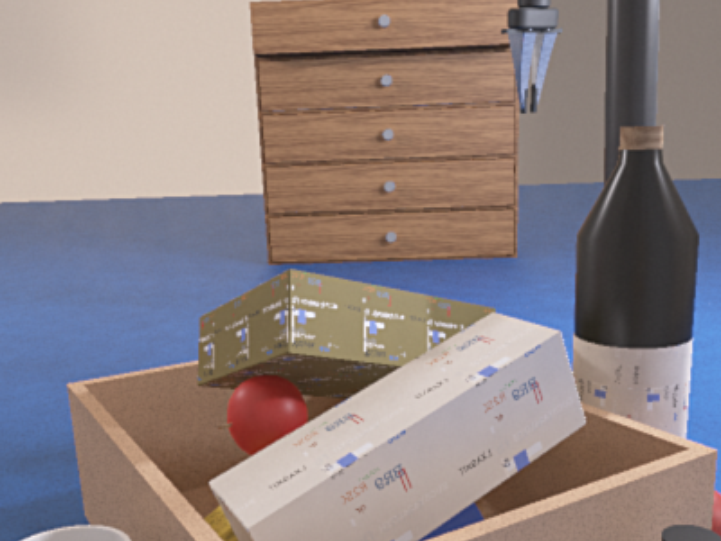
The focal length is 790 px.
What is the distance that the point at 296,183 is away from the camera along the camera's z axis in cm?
202.3

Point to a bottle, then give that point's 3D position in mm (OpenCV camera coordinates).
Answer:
[637,291], at (198, 15, 558)

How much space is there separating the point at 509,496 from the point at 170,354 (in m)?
0.72

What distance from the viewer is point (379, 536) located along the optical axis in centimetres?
41.9

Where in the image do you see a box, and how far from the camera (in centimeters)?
(402, 453), 41.9 centimeters

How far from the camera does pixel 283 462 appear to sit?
0.43m

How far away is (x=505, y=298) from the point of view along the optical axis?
1.53 meters

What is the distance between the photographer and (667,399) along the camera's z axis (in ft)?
1.88

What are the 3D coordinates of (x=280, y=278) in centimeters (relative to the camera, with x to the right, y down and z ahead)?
(-5.5, 0.6, 54.3)

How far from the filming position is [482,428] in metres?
0.44

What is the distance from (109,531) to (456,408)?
21.8 cm

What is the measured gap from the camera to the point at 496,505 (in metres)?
0.64

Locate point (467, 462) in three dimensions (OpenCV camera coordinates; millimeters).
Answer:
(62, 110, 440)

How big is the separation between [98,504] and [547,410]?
1.193 feet

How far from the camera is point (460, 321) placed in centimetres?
61.4
